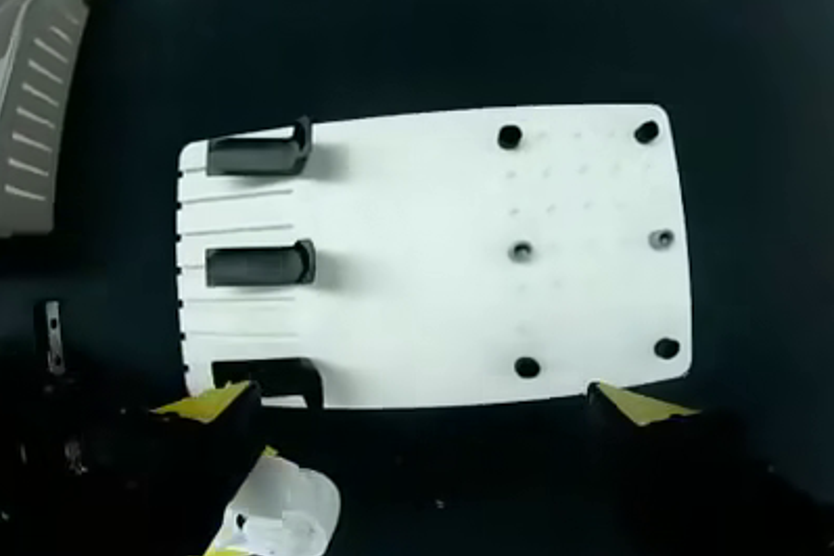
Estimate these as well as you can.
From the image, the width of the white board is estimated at 15.6 centimeters.
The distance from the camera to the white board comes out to 22.6 centimeters.
